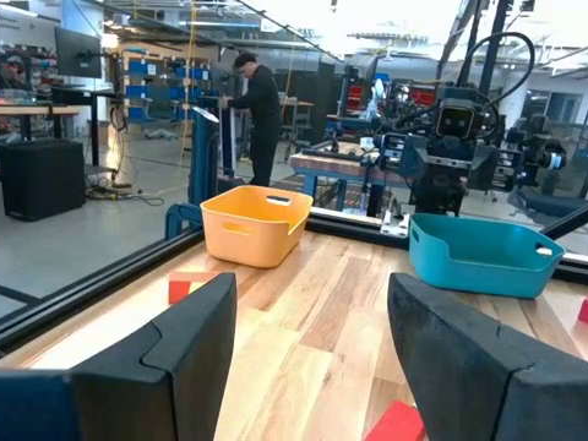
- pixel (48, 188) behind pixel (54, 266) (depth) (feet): 2.4
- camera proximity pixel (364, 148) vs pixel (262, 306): pixel (262, 306)
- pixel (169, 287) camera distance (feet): 1.5
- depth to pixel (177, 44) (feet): 15.2
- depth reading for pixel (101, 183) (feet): 13.2
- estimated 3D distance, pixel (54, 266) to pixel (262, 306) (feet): 7.9
